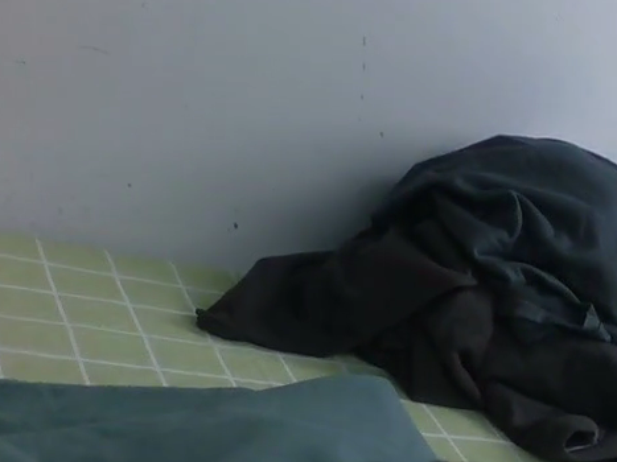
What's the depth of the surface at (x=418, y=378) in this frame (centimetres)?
79.5 cm.
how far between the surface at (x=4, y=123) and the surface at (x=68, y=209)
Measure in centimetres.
7.6 cm.
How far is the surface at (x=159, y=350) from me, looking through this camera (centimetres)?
74.9 cm.
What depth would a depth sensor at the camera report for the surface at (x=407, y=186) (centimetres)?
84.7 cm.
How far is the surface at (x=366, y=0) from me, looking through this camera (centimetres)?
82.3 cm.
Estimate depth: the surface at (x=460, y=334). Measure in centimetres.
79.4 cm.
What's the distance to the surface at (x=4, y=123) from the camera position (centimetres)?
78.3 cm.
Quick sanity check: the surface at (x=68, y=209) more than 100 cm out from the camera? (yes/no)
No.
